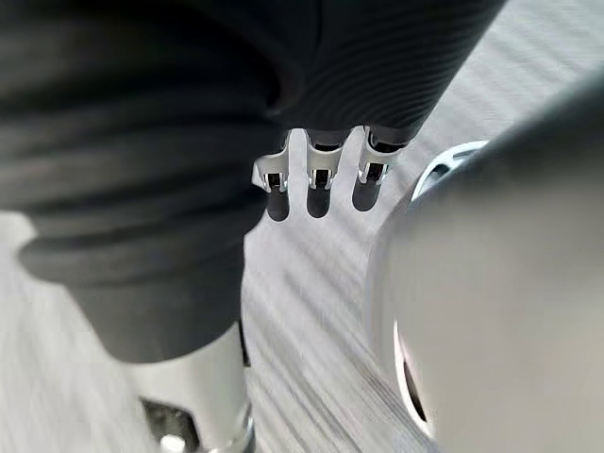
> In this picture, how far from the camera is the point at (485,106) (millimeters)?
500
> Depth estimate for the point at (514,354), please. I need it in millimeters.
110
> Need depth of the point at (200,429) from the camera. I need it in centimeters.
7.0
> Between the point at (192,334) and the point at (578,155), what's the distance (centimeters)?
12.4
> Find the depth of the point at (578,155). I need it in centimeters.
8.9
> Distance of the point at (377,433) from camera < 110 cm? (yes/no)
Yes.
